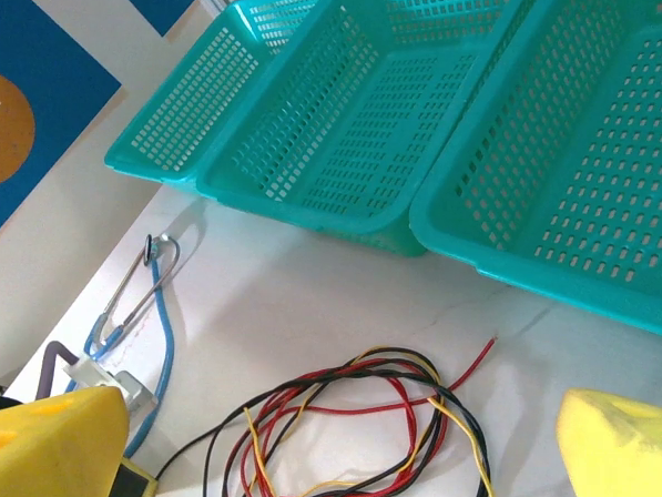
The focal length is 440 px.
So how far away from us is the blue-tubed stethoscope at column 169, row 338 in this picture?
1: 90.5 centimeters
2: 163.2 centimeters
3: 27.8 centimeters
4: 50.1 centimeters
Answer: 4
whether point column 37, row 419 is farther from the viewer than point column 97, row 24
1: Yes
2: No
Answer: 2
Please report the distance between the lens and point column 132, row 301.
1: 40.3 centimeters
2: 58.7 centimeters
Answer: 2
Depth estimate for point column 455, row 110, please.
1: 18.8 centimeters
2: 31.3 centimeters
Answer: 2
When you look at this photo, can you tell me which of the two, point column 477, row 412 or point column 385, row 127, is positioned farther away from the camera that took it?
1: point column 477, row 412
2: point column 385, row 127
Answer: 2
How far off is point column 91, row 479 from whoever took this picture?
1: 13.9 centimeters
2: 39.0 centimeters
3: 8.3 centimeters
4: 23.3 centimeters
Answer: 3
